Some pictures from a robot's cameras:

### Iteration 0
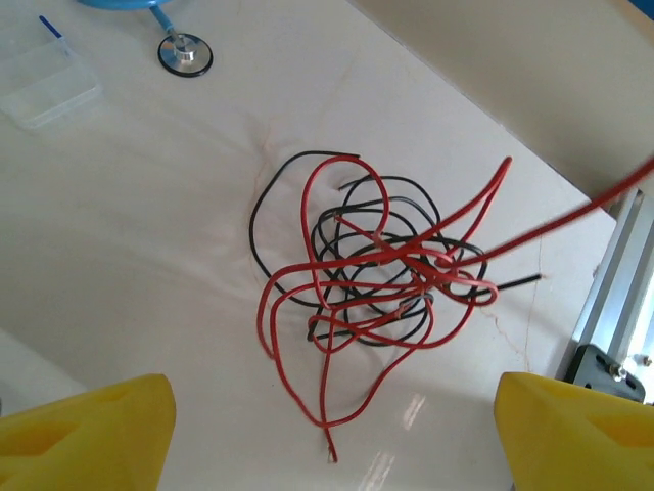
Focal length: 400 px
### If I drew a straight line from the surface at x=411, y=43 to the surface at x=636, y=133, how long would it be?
0.267 m.

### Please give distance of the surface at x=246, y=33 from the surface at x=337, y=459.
0.374 m.

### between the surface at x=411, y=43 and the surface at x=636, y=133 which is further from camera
The surface at x=411, y=43.

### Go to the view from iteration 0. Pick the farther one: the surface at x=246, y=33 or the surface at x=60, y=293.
The surface at x=246, y=33.

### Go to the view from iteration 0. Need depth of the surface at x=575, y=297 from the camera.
0.383 m.


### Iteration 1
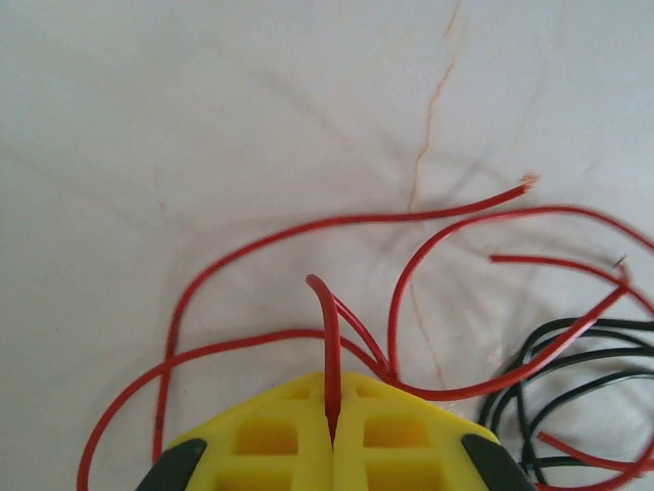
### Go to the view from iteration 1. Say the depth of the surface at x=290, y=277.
0.147 m.


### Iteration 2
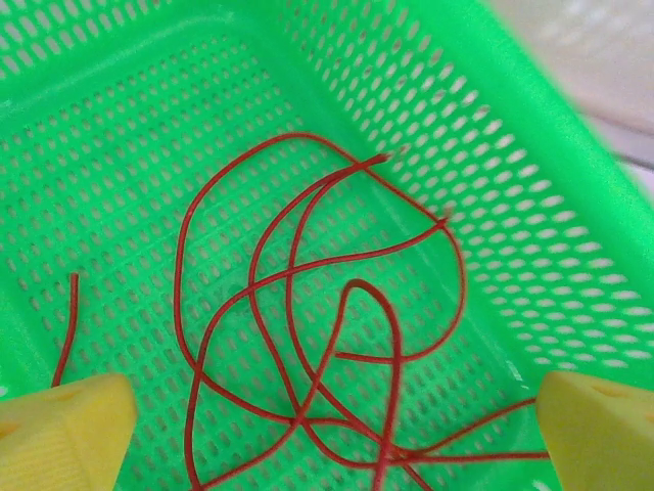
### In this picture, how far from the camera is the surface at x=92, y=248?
0.199 m.


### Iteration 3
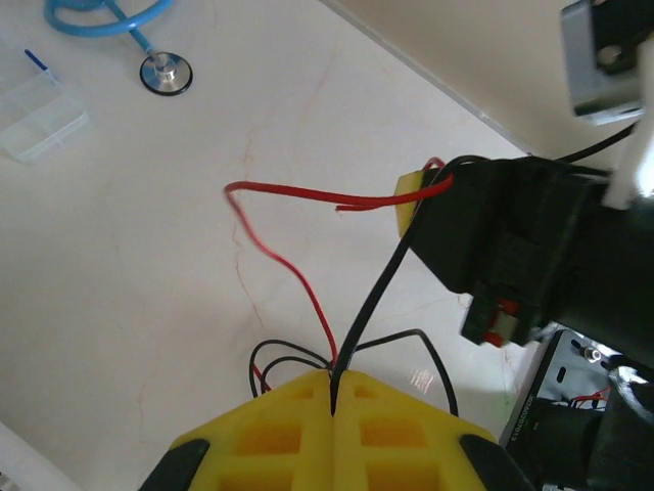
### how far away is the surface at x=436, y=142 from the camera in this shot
0.418 m.

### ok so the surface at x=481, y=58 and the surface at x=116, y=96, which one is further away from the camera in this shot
The surface at x=481, y=58.

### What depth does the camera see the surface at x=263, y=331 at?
0.325 m.


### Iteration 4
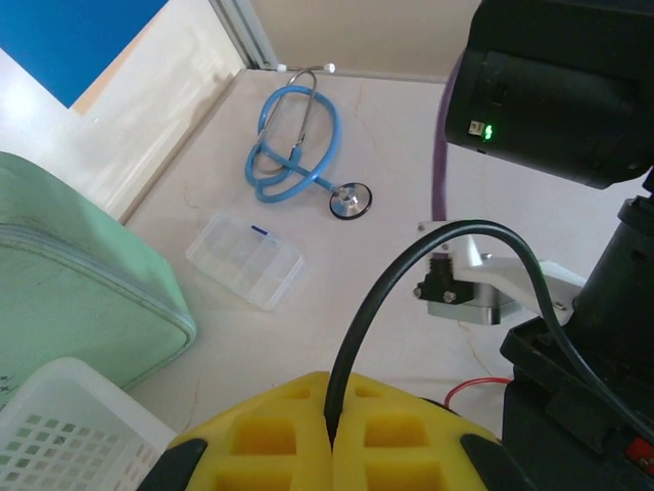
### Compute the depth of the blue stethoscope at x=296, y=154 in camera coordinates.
0.473 m.

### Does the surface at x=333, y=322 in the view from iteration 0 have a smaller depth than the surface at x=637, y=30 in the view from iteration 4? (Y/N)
N.


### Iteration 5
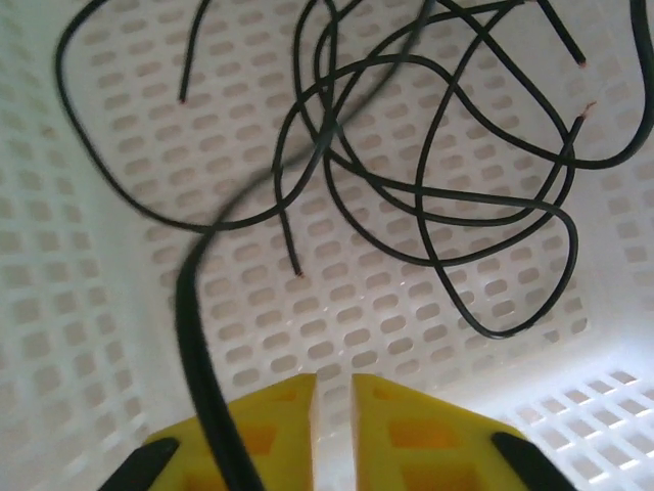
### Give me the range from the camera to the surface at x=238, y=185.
0.164 m.

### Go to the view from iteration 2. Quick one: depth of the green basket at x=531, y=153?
0.147 m.

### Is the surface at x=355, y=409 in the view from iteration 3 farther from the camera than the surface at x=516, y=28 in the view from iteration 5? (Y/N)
N.

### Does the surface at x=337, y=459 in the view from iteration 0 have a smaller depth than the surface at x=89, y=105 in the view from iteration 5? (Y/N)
N.

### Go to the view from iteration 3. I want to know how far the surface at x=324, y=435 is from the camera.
0.065 m.

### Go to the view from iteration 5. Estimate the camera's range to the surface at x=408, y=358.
0.166 m.

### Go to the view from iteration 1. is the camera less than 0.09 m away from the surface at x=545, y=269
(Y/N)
N.

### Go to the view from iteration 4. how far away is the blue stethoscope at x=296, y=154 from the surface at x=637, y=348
0.394 m.

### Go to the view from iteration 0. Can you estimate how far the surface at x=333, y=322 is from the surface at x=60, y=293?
0.191 m.

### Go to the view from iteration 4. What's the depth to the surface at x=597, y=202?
0.342 m.

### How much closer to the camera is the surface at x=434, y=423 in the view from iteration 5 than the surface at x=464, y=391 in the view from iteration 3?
0.279 m.

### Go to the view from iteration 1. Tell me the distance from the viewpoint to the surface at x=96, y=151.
0.142 m.

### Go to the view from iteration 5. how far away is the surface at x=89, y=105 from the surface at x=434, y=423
0.166 m.

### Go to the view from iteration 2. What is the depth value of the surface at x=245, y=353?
0.198 m.

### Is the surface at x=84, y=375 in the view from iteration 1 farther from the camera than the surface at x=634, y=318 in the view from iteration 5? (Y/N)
N.

